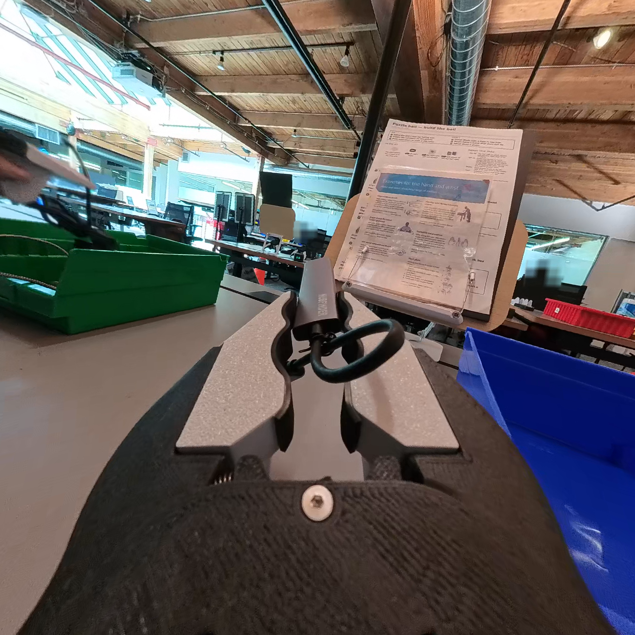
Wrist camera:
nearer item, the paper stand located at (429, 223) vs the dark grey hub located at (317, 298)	dark grey hub
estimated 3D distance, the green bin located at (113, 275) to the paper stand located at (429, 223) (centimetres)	52.0
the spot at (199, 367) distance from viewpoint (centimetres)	8.4
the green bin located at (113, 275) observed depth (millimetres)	327
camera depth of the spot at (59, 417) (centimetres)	19.9
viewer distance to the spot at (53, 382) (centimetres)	23.2
